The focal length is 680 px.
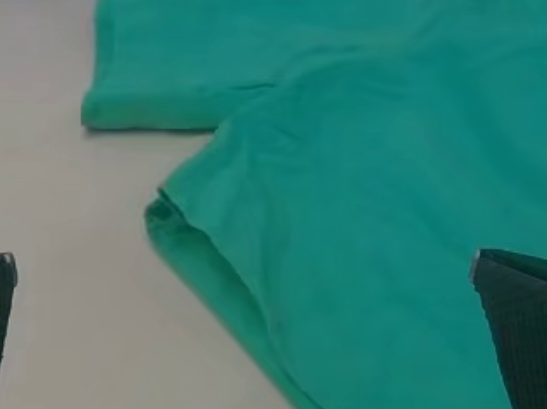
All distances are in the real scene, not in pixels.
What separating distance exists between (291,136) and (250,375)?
0.357 ft

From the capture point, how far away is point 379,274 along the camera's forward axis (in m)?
0.21

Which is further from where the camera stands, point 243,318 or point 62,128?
point 62,128

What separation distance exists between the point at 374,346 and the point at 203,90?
0.16 m

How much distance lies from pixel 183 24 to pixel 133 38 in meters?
0.03

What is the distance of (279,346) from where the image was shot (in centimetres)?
18.5

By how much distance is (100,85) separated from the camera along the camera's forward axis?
1.029 feet

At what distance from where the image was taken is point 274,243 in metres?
0.22

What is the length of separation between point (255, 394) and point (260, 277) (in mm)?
37

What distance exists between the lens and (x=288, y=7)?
0.39 m

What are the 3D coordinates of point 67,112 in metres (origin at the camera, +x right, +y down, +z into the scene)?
(-0.098, -0.044, 0.314)

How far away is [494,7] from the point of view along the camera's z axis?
1.111ft

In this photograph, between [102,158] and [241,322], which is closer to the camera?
[241,322]

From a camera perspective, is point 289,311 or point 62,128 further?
point 62,128

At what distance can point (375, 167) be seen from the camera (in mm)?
245

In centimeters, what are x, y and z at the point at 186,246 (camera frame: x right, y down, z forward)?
(-2.9, 1.4, 22.2)

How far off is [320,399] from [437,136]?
122mm

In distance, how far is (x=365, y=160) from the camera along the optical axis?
0.813 feet

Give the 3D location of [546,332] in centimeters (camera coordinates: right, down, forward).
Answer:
(3.4, 1.6, 8.8)

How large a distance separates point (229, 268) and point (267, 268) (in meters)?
0.01

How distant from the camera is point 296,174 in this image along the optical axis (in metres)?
0.24
